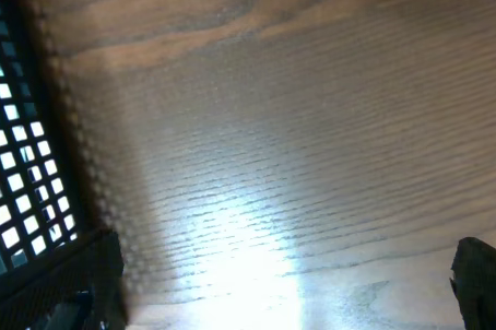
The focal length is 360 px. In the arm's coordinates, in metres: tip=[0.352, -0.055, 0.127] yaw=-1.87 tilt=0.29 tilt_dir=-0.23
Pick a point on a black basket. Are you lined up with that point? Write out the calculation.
Black basket: pixel (1, 150)
Where the gripper would land: (289, 154)
Error right in the image ≈ -0.149 m
Error up in the image ≈ 0.012 m
Image right, in the arm's axes = (cos(yaw), sin(yaw)) = (cos(-1.87), sin(-1.87)) = (-0.295, -0.956)
Image up, in the arm's axes = (-sin(yaw), cos(yaw)) = (0.956, -0.295)
Move = error right × image right + error up × image up = -0.149 × (-0.295, -0.956) + 0.012 × (0.956, -0.295) = (0.055, 0.139) m
Target = tip + move = (0.352, -0.055) + (0.055, 0.139) = (0.407, 0.084) m
Distance to move = √(0.055² + 0.139²) = 0.149 m
Lined up (within 0.02 m)? 0.149 ≥ 0.02, so no
